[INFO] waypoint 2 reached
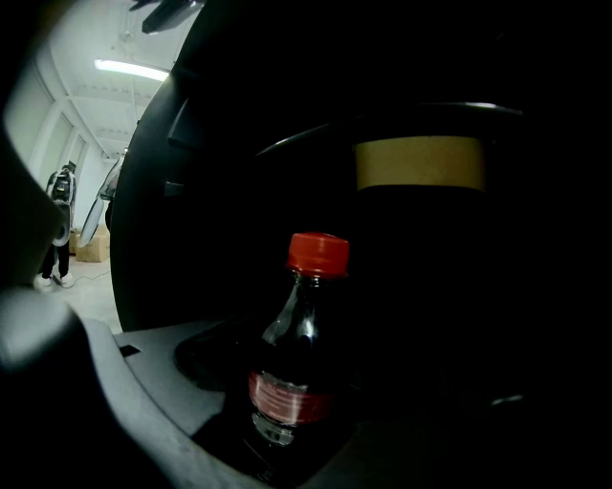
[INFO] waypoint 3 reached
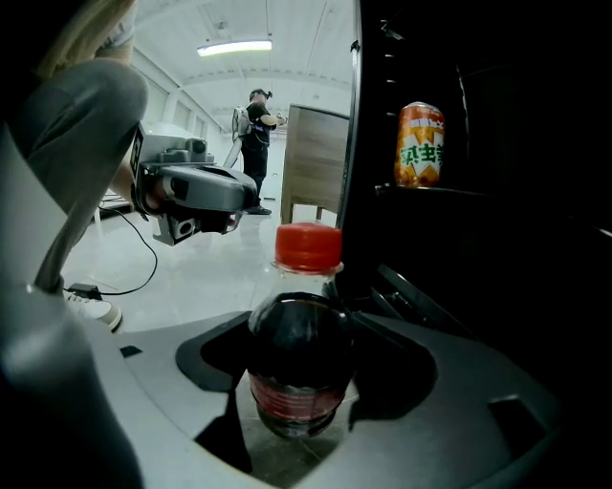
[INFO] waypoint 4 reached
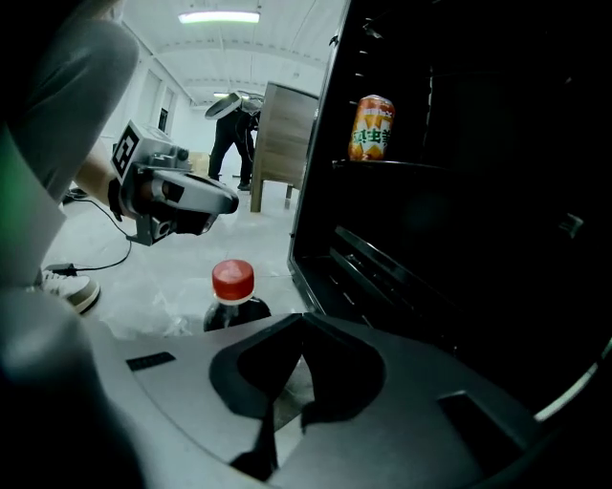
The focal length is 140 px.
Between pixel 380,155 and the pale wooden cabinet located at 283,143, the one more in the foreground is pixel 380,155.
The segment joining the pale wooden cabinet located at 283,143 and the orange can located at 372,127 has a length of seventy-one centimetres.
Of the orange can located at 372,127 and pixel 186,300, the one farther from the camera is pixel 186,300.
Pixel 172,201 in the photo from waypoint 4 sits twelve centimetres from the camera.
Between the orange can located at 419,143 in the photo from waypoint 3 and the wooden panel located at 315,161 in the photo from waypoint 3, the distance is seventy-one centimetres.
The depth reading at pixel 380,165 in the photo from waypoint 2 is ten centimetres.
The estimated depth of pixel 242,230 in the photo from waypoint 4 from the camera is fifty-seven centimetres.
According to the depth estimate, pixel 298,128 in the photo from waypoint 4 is seventy-one centimetres from the camera.
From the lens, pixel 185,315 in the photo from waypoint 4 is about nineteen centimetres away.
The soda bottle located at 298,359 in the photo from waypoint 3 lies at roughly seven centimetres from the camera.
